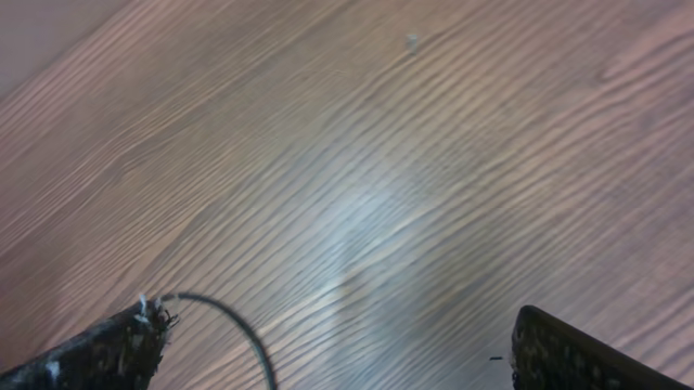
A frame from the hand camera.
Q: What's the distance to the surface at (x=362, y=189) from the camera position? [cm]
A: Approx. 30.8cm
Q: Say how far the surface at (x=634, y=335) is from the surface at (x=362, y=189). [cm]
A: Approx. 23.1cm
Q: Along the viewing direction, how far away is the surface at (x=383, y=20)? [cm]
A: Approx. 33.7cm
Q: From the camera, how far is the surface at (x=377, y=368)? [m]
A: Approx. 0.278m
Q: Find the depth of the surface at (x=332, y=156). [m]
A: Approx. 0.318m
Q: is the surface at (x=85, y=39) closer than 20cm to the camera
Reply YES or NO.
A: NO
